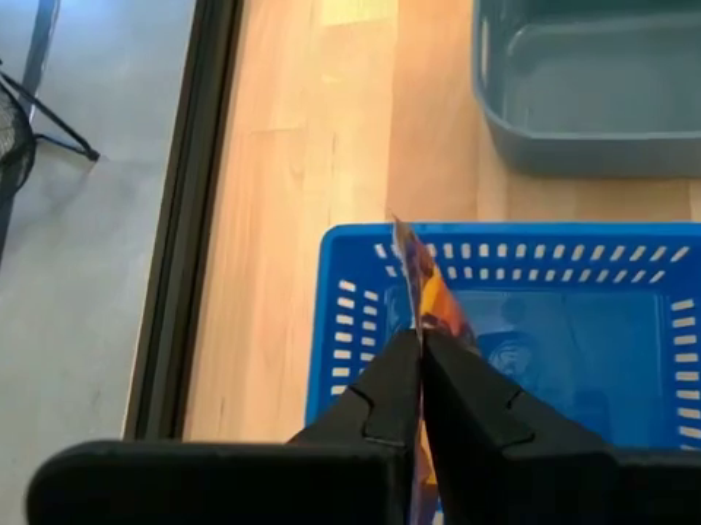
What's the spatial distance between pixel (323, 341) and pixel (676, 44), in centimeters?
22.0 cm

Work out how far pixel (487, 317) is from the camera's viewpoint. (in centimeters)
21.6 cm

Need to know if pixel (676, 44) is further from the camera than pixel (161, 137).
nope

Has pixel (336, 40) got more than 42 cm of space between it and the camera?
nope

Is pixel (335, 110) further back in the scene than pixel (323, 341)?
yep

